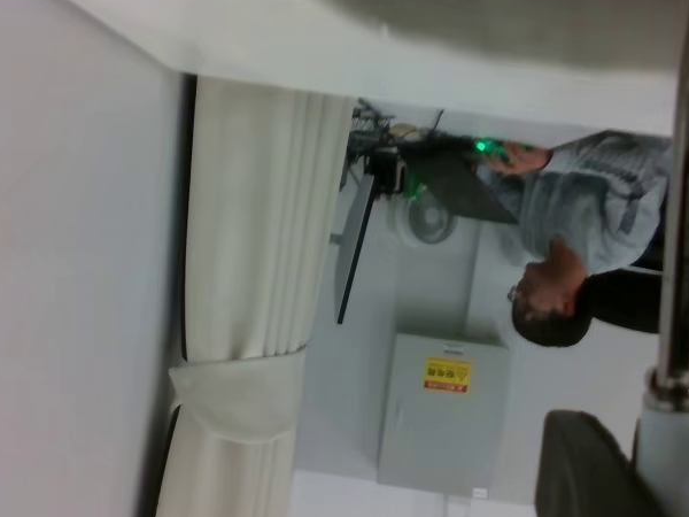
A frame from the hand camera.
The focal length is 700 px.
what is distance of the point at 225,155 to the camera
83.7 cm
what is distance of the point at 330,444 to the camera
335.5 cm
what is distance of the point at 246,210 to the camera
84.8 cm
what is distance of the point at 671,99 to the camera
51.2 cm
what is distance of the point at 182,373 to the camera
88.7 cm
